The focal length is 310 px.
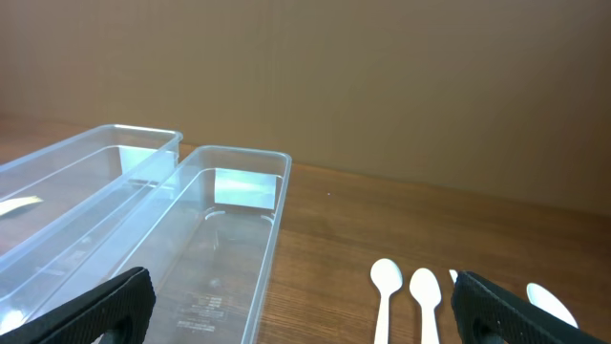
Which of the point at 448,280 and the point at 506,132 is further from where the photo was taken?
the point at 506,132

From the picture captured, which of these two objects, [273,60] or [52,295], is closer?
[52,295]

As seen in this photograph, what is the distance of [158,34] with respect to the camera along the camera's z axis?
600 millimetres

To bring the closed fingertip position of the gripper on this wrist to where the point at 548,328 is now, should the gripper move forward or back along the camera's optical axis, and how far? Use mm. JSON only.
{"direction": "back", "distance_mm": 34}

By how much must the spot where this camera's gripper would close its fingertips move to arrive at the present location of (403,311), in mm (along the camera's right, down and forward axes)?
(107, 114, 230)

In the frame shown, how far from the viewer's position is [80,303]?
0.225ft

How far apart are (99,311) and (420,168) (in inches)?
23.73

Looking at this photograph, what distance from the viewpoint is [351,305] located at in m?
0.33

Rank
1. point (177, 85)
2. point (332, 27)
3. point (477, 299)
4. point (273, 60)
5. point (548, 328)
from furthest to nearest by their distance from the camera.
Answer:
point (177, 85)
point (273, 60)
point (332, 27)
point (477, 299)
point (548, 328)

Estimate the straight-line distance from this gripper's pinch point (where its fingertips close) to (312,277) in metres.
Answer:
0.28

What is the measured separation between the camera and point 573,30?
45.9cm

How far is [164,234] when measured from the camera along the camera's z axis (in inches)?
15.75

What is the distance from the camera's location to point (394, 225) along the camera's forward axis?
47.5cm

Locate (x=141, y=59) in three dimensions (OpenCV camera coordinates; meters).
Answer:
(-0.330, -0.228, 0.630)

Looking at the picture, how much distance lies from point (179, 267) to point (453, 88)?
507 millimetres

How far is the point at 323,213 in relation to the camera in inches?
19.05

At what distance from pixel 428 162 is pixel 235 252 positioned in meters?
0.41

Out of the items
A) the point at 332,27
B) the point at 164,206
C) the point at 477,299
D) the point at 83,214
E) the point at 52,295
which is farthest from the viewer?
the point at 332,27

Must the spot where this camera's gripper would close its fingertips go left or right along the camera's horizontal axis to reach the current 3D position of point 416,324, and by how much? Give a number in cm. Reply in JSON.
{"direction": "right", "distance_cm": 11.6}

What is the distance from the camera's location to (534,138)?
538 millimetres

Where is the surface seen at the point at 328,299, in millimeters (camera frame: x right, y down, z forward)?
(28, 138, 331)

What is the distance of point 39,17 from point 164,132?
18.26 inches

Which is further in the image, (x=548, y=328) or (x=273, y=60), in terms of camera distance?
(x=273, y=60)

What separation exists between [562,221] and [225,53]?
0.68m

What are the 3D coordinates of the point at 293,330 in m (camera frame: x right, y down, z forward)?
(-0.009, 0.151, 0.293)

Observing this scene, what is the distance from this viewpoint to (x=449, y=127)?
561mm

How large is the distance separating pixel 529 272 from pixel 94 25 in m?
0.86
